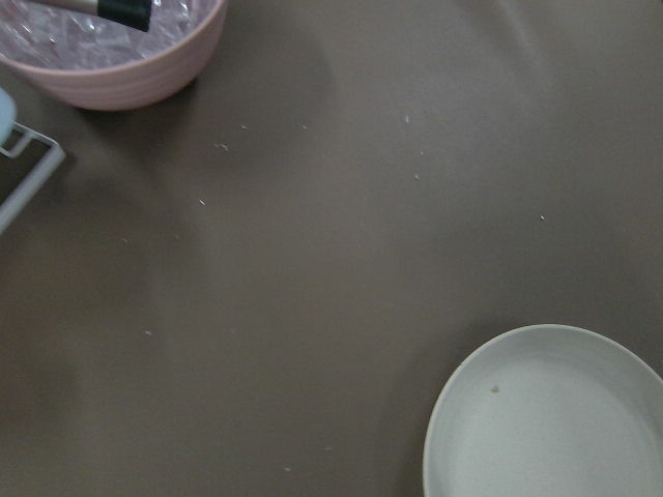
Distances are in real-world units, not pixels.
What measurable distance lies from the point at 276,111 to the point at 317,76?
0.052 meters

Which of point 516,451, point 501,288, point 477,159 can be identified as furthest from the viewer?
point 477,159

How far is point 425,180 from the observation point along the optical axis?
394 millimetres

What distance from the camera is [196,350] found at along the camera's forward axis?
1.074 ft

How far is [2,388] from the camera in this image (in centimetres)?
30.5

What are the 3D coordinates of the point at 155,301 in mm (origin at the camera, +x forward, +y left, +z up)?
(335, 122, -35)

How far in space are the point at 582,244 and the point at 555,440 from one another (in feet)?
0.512

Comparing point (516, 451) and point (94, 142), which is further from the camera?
point (94, 142)

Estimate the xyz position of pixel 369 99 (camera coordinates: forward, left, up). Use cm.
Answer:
(41.6, -3.2, 13.1)

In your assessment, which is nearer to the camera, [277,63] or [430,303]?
[430,303]

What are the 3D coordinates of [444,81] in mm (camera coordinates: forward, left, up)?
(433, -101, 153)

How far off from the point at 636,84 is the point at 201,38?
399 mm

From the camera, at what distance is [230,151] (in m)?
0.383

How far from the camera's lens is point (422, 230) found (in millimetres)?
379

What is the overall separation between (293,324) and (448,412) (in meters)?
0.121

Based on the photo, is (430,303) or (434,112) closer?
(430,303)

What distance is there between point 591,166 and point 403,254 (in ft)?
0.631

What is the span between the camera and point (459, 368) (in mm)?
328

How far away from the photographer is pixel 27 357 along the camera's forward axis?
313 mm

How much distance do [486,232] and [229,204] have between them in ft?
0.666

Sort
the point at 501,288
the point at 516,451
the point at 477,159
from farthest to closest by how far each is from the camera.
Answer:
1. the point at 477,159
2. the point at 501,288
3. the point at 516,451

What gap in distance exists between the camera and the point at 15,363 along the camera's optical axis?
0.311m

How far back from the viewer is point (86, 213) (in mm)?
352
